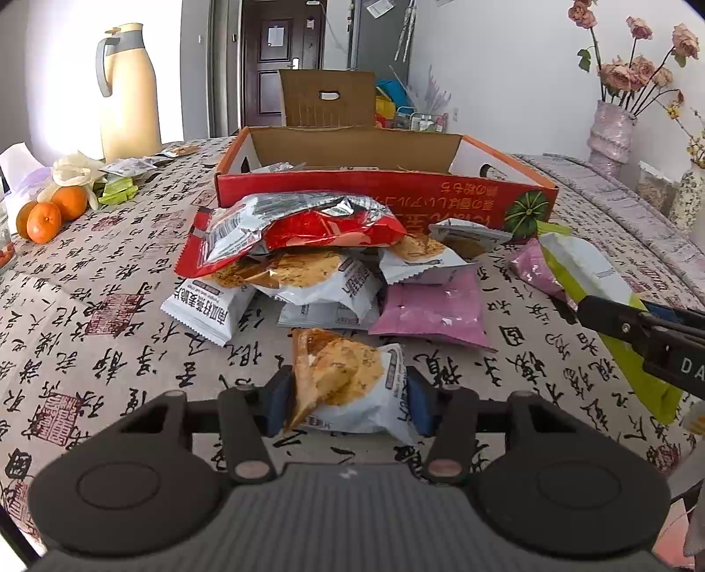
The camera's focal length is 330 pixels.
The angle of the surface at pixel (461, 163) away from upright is 10°.
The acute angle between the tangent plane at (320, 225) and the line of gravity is 12°.
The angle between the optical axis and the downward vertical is 53°.
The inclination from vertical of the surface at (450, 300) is 83°.
